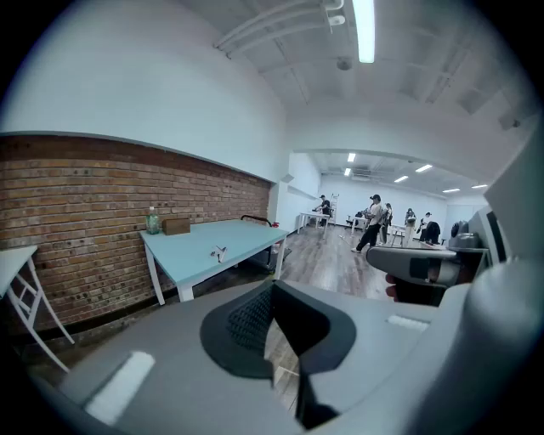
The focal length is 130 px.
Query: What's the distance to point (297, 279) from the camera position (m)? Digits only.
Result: 1.67
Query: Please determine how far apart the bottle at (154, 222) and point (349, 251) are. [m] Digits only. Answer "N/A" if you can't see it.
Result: 3.67
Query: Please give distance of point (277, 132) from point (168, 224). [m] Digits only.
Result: 2.23
